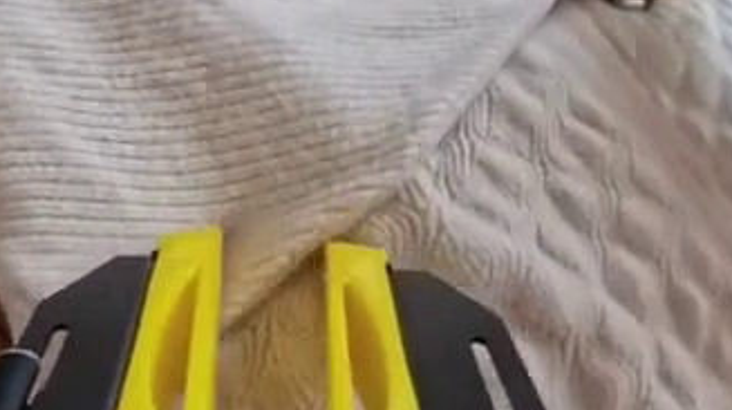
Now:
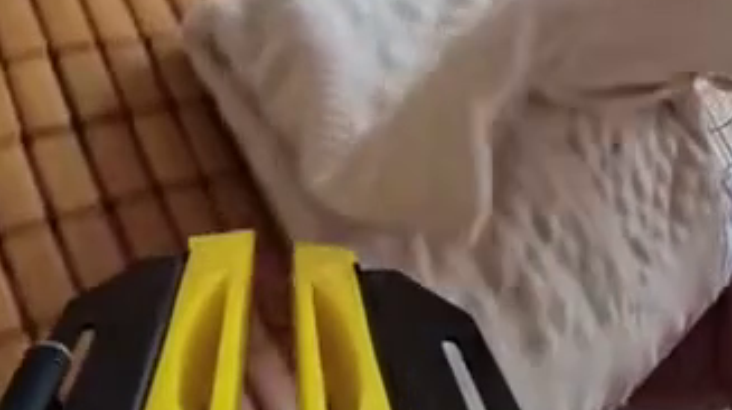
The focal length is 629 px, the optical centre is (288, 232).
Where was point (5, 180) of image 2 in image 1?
out of view
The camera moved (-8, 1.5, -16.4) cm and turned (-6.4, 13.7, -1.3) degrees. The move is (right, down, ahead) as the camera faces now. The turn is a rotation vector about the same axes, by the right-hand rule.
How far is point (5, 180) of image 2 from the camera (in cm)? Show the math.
In image 1: out of view, so can't triangulate
Depth ≈ 31.0 cm
